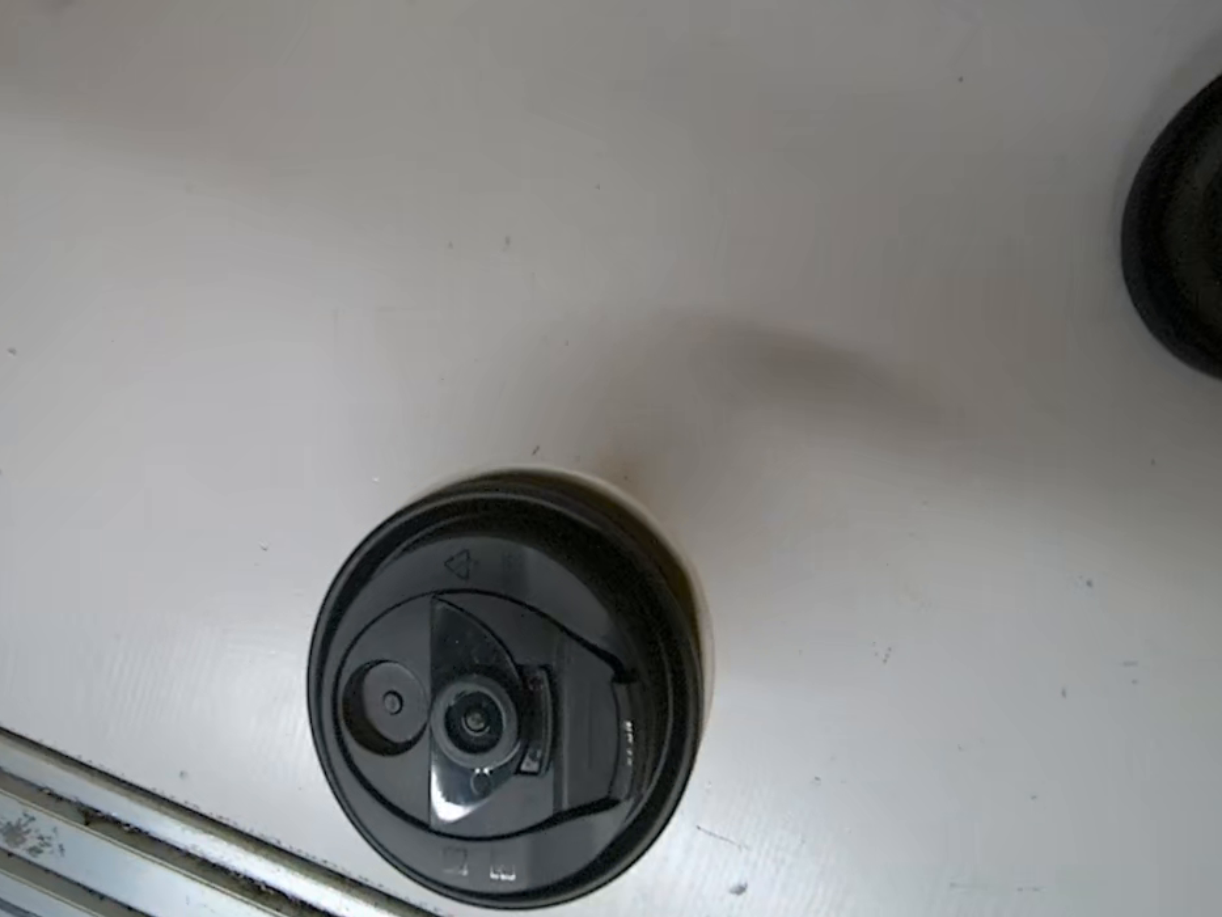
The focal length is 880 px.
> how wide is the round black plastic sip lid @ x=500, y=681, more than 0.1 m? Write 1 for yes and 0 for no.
0
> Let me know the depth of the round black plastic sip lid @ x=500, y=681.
0.176 m
